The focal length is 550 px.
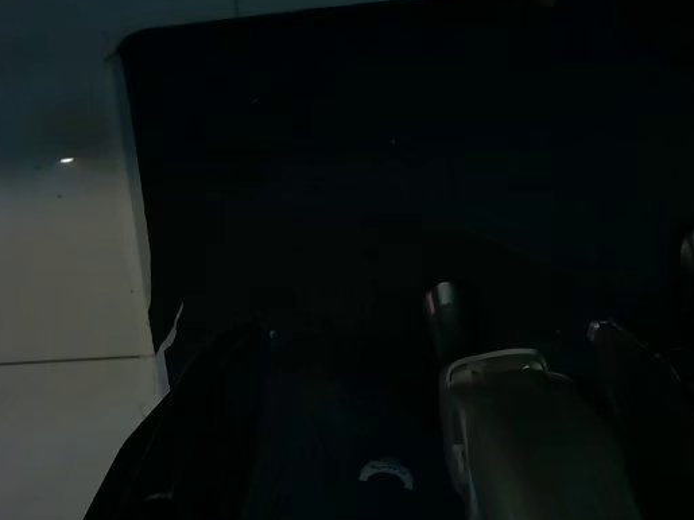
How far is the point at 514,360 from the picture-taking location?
0.392 meters

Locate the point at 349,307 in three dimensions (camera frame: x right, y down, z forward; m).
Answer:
(0.004, 0.057, 0.657)

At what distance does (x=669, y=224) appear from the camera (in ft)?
1.966

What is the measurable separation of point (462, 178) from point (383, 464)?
358 mm

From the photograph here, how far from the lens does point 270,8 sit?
2.094 ft

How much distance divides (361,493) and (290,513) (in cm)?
9.5

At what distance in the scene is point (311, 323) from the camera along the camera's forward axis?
666mm

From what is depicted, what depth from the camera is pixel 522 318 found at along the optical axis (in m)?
0.632

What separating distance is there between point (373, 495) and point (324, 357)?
0.600 ft

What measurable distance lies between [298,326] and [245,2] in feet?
1.259

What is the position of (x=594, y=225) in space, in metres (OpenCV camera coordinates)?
(0.284, -0.040, 0.611)

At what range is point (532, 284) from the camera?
0.627m

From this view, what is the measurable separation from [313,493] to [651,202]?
0.533 m

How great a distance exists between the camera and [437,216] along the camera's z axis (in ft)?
2.074

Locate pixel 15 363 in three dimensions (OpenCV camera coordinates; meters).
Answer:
(-0.424, 0.132, 0.728)

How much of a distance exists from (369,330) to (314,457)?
175 millimetres

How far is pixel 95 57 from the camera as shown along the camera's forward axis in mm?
671

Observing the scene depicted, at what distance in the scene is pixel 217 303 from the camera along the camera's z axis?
2.233 ft
